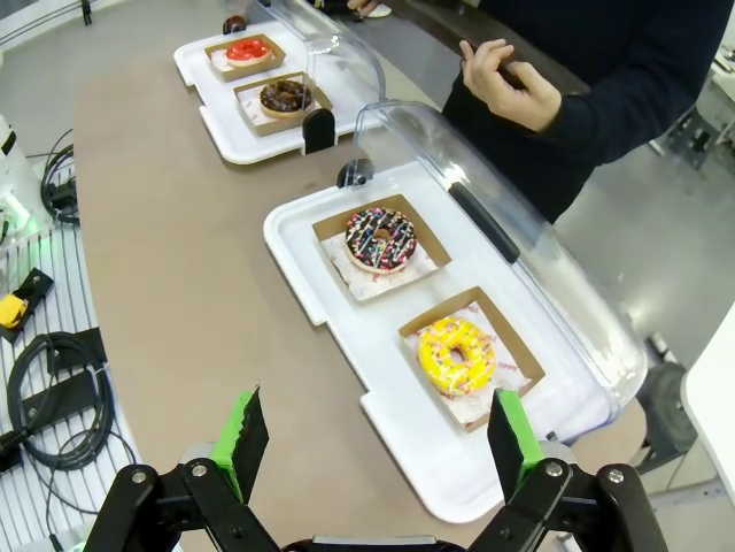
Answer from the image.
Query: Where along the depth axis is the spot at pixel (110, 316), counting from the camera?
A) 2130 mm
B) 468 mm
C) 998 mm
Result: B
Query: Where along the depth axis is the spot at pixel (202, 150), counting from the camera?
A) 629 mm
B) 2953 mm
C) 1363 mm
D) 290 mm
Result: A
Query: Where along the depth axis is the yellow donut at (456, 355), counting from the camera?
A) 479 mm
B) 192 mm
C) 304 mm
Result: A
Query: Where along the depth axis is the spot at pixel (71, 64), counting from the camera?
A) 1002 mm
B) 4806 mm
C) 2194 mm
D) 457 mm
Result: C
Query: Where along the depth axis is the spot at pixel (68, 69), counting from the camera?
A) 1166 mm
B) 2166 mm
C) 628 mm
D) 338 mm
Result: B
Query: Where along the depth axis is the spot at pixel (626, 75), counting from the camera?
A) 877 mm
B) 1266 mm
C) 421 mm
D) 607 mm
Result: C
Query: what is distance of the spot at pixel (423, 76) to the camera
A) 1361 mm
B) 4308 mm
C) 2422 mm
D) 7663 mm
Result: C
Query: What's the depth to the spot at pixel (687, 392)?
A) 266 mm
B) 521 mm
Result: B
